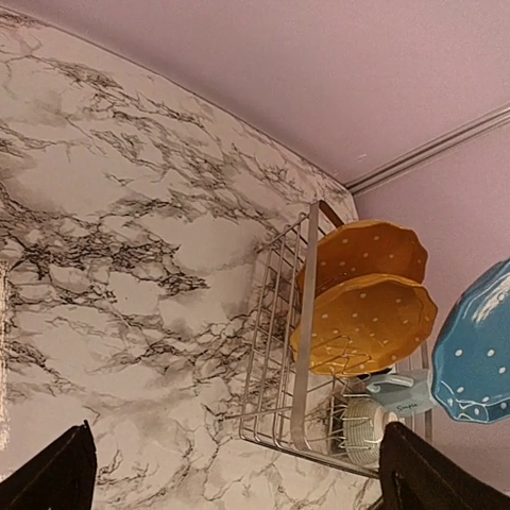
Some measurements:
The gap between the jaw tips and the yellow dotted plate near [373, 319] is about 38 centimeters.
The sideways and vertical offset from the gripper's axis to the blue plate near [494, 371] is 25 centimeters right and 12 centimeters down.
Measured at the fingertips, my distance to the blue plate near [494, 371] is 31 centimeters.
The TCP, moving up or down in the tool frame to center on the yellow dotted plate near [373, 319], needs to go 15 centimeters down.
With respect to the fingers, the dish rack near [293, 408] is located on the right.
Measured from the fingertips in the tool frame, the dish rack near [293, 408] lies 5 centimeters right, 14 centimeters down and 14 centimeters forward.
